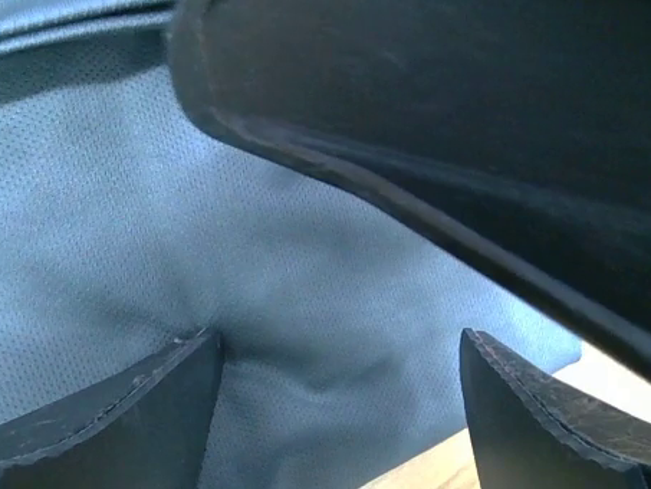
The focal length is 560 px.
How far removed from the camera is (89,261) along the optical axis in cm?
13.8

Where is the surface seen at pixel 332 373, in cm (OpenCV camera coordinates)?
(0.2, 3.8, 16.3)

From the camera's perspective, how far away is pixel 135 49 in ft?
0.48

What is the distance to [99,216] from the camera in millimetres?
141

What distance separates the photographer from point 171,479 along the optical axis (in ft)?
0.39

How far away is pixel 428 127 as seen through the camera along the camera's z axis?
0.05m

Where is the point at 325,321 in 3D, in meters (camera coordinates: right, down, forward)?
(0.000, 0.022, 0.162)

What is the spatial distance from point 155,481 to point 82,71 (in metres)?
0.10

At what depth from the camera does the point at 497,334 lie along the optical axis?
0.19m

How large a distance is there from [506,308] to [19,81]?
0.514 ft

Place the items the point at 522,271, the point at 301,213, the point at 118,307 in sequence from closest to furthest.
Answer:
1. the point at 522,271
2. the point at 118,307
3. the point at 301,213

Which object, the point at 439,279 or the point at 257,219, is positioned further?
the point at 439,279

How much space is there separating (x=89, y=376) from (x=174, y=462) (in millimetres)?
33

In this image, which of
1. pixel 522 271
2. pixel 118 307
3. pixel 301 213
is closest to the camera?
pixel 522 271

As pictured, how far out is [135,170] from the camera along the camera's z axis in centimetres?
14.8

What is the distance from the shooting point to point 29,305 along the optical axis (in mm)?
131

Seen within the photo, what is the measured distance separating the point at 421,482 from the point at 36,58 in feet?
0.53

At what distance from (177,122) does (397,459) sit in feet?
0.39

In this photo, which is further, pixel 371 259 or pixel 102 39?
pixel 371 259

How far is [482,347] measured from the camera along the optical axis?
127mm

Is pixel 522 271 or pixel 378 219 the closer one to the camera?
pixel 522 271

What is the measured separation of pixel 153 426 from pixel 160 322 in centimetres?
4.2

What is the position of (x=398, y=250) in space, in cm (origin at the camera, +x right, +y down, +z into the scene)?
(2.3, 0.2, 17.7)
